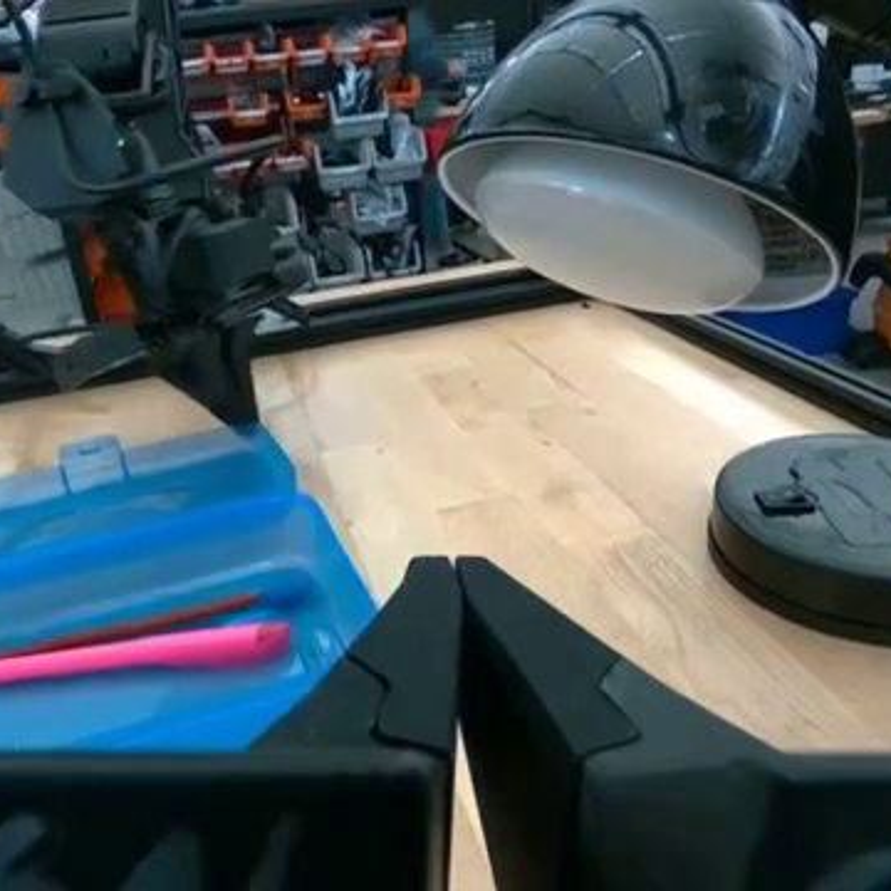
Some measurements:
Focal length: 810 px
Is the pink highlighter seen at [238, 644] left or right of the gripper, and by how much?
Answer: 6.7 centimetres left
Along the gripper's forward direction, how far do the fingertips have left to the pink highlighter?
Answer: 19.0 centimetres
Should the arm shift up or down, in the image from its camera, to be aimed at the pink highlighter?
Answer: Down
